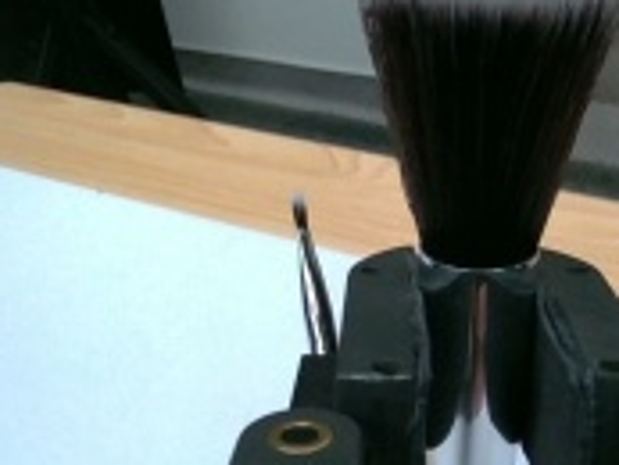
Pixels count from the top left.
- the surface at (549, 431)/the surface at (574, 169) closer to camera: surface at (549, 431)
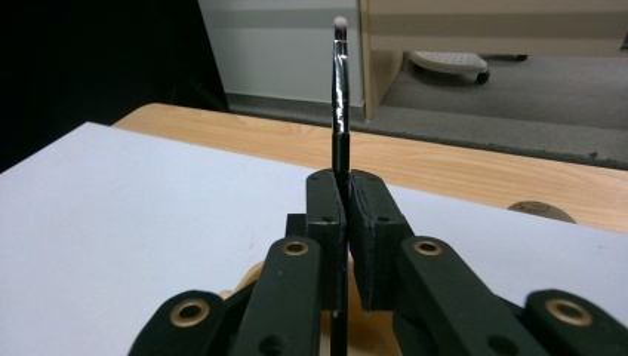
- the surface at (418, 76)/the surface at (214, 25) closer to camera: surface at (214, 25)
